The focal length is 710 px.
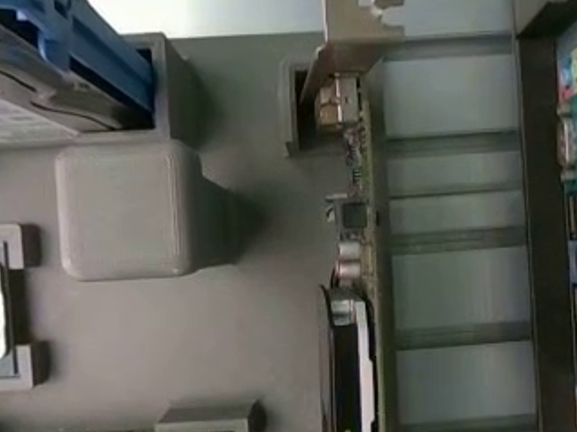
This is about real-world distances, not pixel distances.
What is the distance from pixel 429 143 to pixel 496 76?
0.127 ft

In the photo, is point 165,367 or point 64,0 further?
point 165,367

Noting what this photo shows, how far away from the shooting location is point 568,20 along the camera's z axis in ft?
0.834

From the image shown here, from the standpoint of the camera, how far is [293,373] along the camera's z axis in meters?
0.288

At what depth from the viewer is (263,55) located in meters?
0.294

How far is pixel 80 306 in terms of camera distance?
295 mm

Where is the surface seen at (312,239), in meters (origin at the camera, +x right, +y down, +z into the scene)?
(0.010, 0.010, 0.290)

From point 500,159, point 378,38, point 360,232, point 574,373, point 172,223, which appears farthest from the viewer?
point 500,159

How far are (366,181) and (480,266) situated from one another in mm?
98

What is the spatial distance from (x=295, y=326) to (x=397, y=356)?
45mm

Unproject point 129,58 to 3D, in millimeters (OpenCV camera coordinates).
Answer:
(-49, -48, 231)

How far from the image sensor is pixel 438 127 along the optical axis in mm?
294

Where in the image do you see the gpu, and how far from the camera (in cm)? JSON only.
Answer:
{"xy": [362, 286], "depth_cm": 21.6}

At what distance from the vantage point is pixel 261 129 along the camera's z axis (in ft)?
0.961

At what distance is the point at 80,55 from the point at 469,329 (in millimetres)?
186

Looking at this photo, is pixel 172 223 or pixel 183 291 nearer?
pixel 172 223

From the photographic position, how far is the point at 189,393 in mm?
291

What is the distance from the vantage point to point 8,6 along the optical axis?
143 mm
